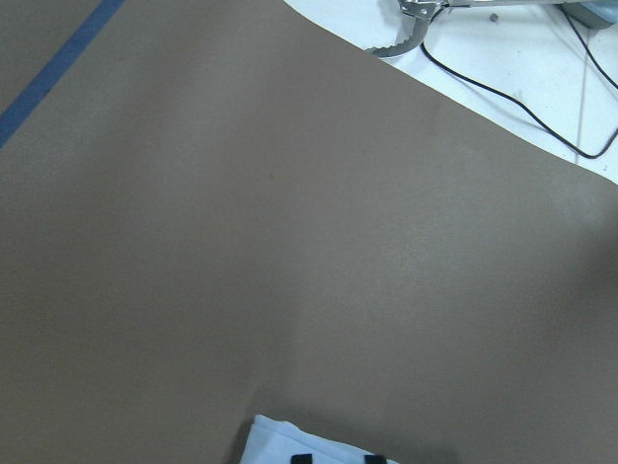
Q: How far does the camera sit from the point at (530, 338)?
(A) 10.5cm
(B) 16.6cm
(C) 6.6cm
(D) 26.2cm
A: D
Q: i need the depth for the point at (323, 348)
(A) 22.2cm
(B) 48.2cm
A: A
Q: Depth of the point at (515, 305) from the viewer?
(A) 26.7cm
(B) 58.1cm
A: A
